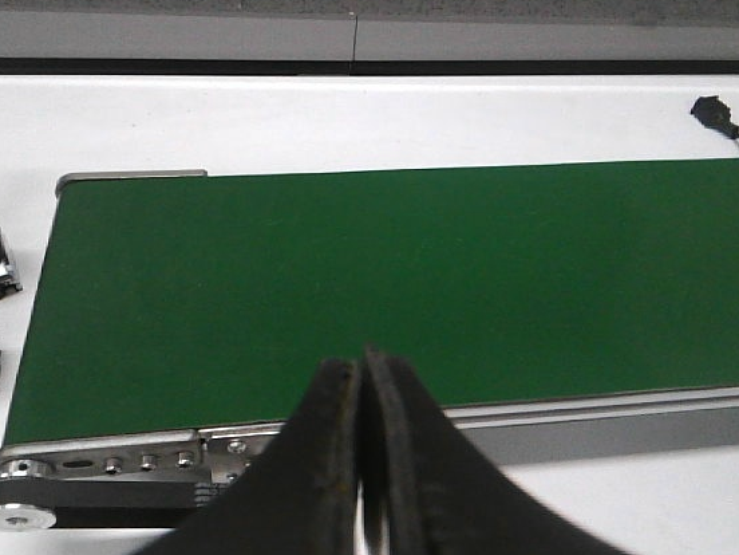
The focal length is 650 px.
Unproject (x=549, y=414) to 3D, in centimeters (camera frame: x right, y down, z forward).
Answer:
(8.3, 6.3, 30.8)

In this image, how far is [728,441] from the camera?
372 mm

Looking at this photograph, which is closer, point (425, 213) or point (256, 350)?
point (256, 350)

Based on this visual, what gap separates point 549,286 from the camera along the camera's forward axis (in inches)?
13.33

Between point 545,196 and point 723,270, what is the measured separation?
9.9 centimetres

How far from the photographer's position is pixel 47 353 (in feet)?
0.954

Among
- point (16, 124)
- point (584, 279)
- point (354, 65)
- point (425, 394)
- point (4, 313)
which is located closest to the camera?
point (425, 394)

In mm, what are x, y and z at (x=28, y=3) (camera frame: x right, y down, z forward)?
(-246, -197, 466)

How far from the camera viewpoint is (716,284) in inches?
13.72

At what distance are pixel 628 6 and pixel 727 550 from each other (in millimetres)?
393

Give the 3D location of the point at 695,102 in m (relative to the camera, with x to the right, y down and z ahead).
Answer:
(0.274, -0.147, 0.555)

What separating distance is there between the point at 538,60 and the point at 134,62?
339 mm

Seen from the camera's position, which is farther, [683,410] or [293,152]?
[293,152]

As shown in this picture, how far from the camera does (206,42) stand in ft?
1.681

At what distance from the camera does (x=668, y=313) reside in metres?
0.335

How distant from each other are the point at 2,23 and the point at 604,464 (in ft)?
1.660

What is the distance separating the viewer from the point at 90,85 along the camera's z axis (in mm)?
507

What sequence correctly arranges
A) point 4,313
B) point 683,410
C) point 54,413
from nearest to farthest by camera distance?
point 54,413, point 683,410, point 4,313

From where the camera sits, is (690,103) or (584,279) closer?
(584,279)

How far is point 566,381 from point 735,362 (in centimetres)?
8.5

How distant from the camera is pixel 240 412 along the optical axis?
28.2 centimetres

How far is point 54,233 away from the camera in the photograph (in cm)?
33.1

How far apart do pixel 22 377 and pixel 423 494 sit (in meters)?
0.264
